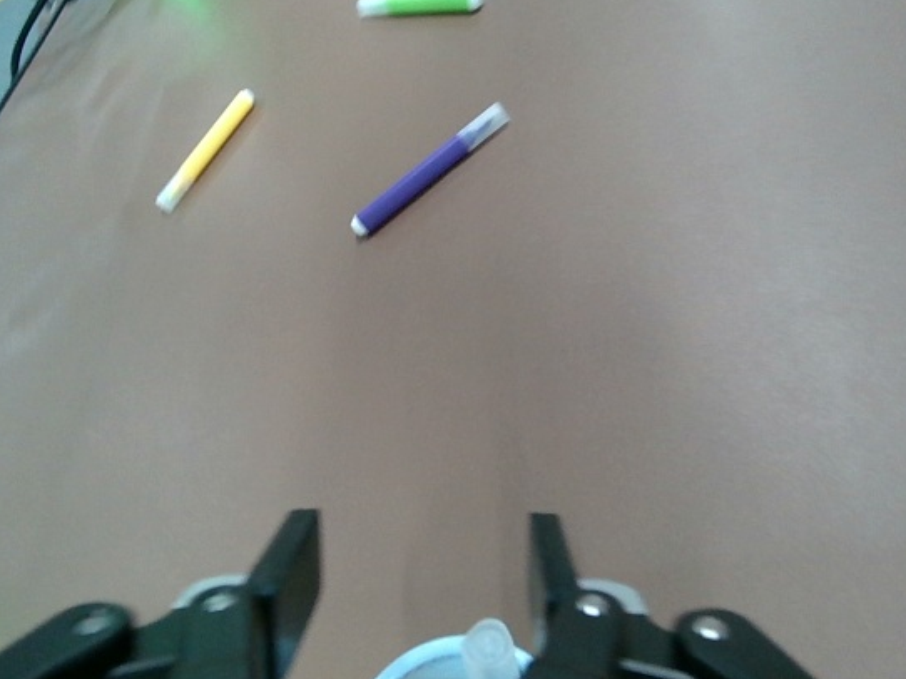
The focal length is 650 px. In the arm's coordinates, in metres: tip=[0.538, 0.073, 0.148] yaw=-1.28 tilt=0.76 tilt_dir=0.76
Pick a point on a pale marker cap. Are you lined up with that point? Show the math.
Pale marker cap: at (490, 644)
Spot straight below the gripper: (583, 609)
Gap right in the image ≈ -0.007 m
Gap up in the image ≈ -0.019 m
Image right, in the arm's axes = (cos(yaw), sin(yaw)) = (cos(-1.28), sin(-1.28)) = (0.287, -0.958)
Image up, in the arm's axes = (-sin(yaw), cos(yaw)) = (0.958, 0.287)
Move = gap right × image right + gap up × image up = -0.007 × (0.287, -0.958) + (-0.019) × (0.958, 0.287) = (-0.020, 0.001) m
Goal = tip + move = (0.538, 0.073) + (-0.020, 0.001) = (0.518, 0.074) m
Distance to move = √((-0.020)² + 0.001²) = 0.02002 m
Lined up (within 0.02 m)? 0.02002 ≥ 0.02, so no
